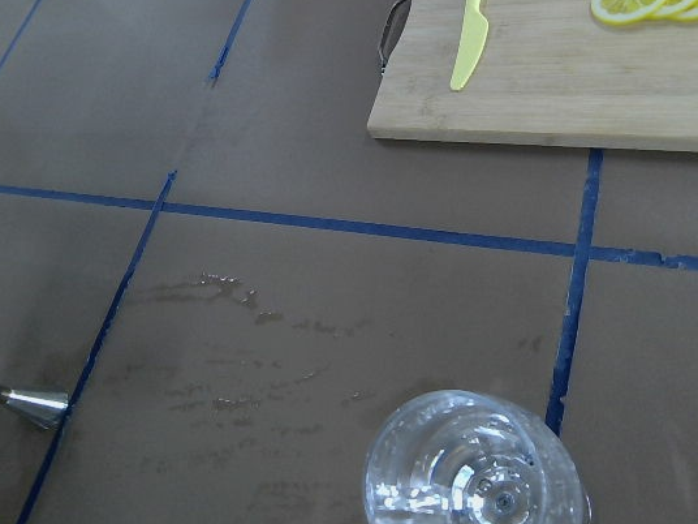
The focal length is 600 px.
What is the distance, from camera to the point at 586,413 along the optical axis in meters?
0.376

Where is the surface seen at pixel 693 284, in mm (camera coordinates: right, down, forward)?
(219, 14, 381)

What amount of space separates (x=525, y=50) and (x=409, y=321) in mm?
239

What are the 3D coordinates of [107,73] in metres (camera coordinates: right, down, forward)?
(-0.296, -0.231, 0.734)

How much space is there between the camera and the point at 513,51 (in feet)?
1.593

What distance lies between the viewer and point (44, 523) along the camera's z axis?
1.655 feet

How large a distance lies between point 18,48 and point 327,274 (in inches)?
25.65

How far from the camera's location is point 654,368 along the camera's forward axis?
37.1 cm

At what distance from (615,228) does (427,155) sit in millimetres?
160

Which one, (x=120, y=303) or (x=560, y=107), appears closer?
(x=560, y=107)

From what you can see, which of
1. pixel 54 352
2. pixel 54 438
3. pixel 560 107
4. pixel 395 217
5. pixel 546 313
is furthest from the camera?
pixel 54 352

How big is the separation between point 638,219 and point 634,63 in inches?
4.80

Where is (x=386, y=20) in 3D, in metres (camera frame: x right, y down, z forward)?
(0.036, -0.236, 0.580)

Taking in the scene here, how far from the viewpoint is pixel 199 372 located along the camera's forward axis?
503mm

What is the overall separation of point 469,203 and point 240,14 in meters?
0.383

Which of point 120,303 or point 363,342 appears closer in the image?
point 363,342

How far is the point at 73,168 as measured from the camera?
682 mm

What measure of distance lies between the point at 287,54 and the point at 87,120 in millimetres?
265

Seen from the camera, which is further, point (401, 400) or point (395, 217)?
point (395, 217)

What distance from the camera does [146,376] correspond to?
52.4cm

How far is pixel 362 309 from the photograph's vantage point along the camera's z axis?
46.7cm

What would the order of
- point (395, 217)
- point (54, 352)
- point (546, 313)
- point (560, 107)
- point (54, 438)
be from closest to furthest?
1. point (546, 313)
2. point (560, 107)
3. point (395, 217)
4. point (54, 438)
5. point (54, 352)

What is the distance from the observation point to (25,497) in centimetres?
52.2
